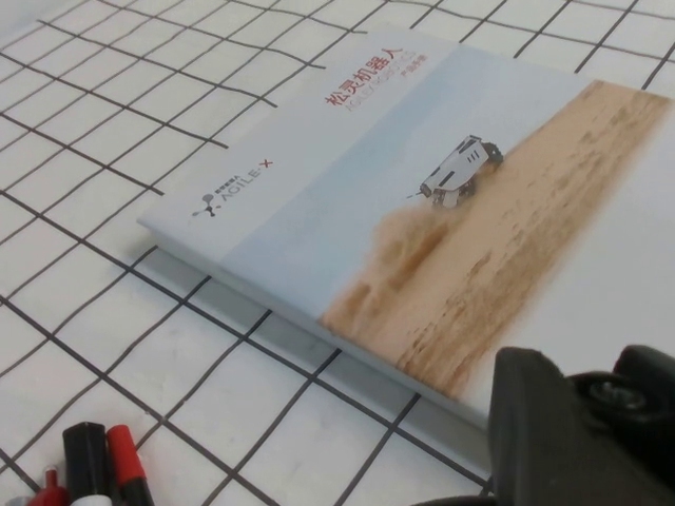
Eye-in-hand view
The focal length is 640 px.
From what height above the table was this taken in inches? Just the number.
8.7
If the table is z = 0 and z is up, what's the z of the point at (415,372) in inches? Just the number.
0.7
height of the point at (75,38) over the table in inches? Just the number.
0.0
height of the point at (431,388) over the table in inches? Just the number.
0.6
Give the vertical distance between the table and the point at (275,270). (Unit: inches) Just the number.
0.7
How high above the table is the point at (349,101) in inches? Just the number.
0.7
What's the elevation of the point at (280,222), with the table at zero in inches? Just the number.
0.7
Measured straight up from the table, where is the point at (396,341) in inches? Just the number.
0.7
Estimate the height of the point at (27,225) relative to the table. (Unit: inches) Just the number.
0.0
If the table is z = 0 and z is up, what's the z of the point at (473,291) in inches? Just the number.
0.6
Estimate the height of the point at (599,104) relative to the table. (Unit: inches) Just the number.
0.6
